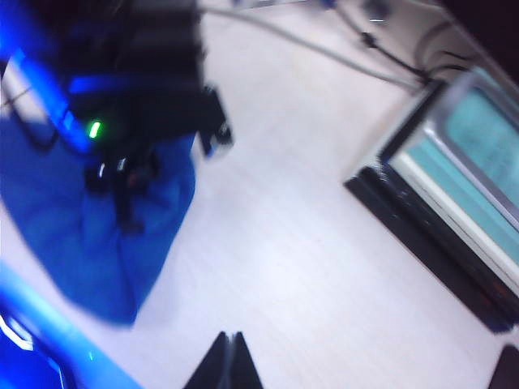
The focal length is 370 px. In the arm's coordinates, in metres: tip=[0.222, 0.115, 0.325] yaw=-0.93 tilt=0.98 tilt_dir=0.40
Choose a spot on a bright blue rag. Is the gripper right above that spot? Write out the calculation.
Bright blue rag: at (105, 269)
Where the gripper would land: (150, 339)
Gap right in the image ≈ -0.051 m
Gap up in the image ≈ 0.060 m
Image right, in the arm's axes = (cos(yaw), sin(yaw)) = (cos(-0.93), sin(-0.93)) = (0.598, -0.802)
Image up, in the arm's axes = (-sin(yaw), cos(yaw)) = (0.802, 0.598)
Move = gap right · image right + gap up · image up = -0.051 · (0.598, -0.802) + 0.060 · (0.802, 0.598) = (0.018, 0.077) m
Target = tip + move = (0.222, 0.115) + (0.018, 0.077) = (0.240, 0.192) m
Distance to move = √(0.018² + 0.077²) = 0.079 m
Lined up (within 0.02 m)? 0.079 ≥ 0.02, so no
